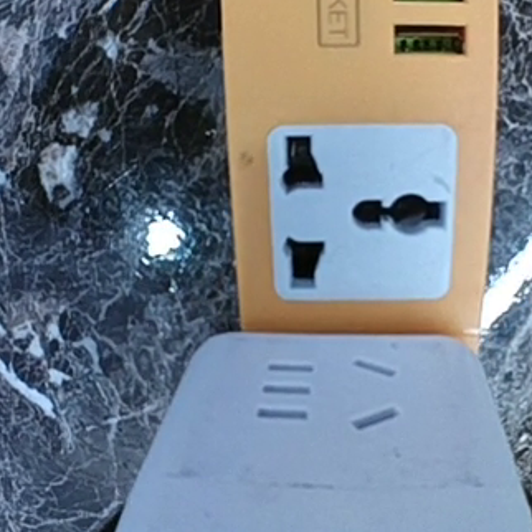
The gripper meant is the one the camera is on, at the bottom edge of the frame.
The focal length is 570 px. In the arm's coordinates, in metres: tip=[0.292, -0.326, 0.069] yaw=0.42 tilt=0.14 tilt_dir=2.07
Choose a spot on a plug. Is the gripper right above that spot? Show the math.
Plug: pixel (324, 471)
Going straight down, the gripper lands at: (330, 359)
Offset right in the picture ≈ -0.001 m
Offset up in the picture ≈ 0.027 m (measured in the arm's xy plane; from this camera angle, the point appears below the landing spot)
Picture right, in the arm's axes = (cos(yaw), sin(yaw)) = (cos(0.42), sin(0.42)) = (0.913, 0.408)
Picture up, in the arm's axes = (-sin(yaw), cos(yaw)) = (-0.408, 0.913)
Move = offset right · picture right + offset up · picture up = -0.001 · (0.913, 0.408) + 0.027 · (-0.408, 0.913) = (-0.012, 0.024) m
Target = tip + move = (0.292, -0.326) + (-0.012, 0.024) = (0.280, -0.302) m
Length of the move = √((-0.012)² + 0.024²) = 0.027 m
Lined up (within 0.02 m)? 0.027 ≥ 0.02, so no
